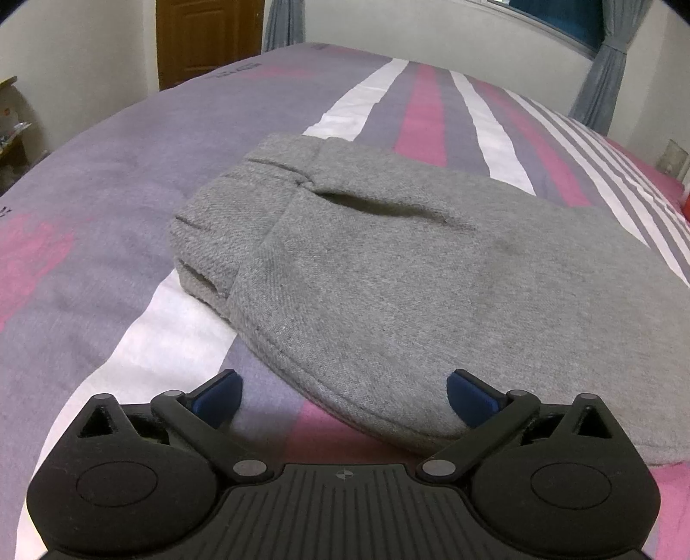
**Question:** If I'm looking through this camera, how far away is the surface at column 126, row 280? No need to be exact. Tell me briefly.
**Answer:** Around 15 cm.

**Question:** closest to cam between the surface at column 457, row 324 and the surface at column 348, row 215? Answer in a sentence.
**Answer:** It's the surface at column 457, row 324.

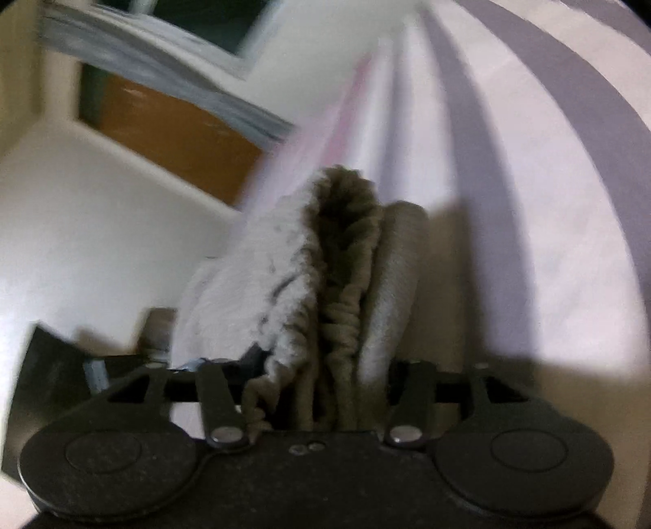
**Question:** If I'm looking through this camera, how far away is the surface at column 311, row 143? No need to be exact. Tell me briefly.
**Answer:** Around 57 cm.

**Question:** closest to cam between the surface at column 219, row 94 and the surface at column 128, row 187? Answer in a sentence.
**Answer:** It's the surface at column 219, row 94.

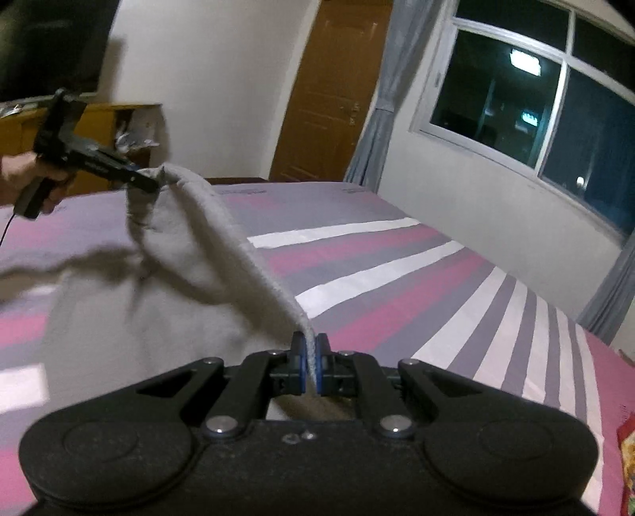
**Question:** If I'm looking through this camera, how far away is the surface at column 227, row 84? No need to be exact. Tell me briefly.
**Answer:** Around 183 cm.

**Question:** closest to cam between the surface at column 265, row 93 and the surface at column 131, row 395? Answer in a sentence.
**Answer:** It's the surface at column 131, row 395.

